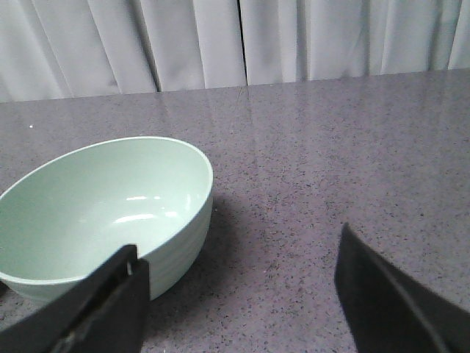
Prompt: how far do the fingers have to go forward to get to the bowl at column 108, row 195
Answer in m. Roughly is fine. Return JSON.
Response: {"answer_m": 0.27}

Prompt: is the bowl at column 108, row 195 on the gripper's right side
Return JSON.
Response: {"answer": false}

